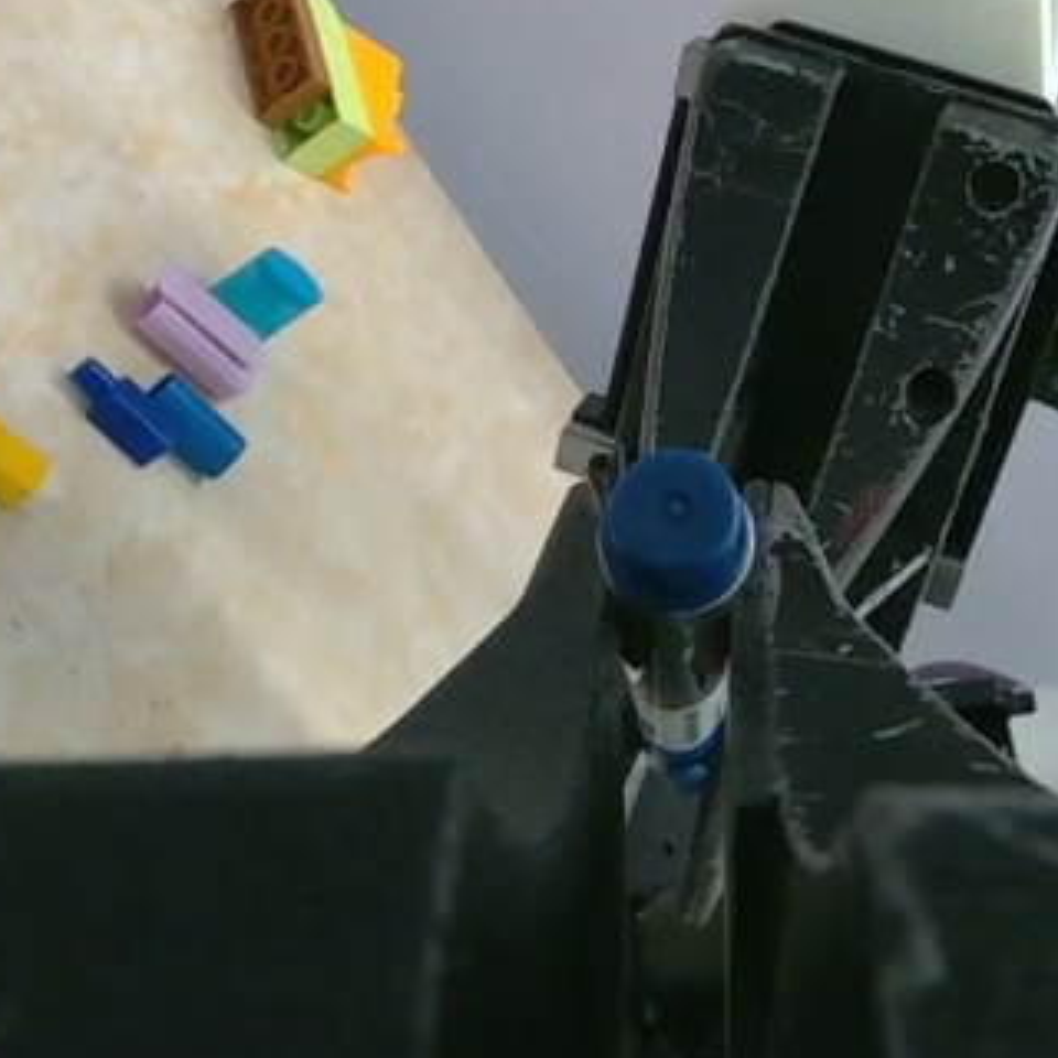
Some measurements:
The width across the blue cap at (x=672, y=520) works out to 0.011 m.
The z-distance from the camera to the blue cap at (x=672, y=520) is 0.110 m.
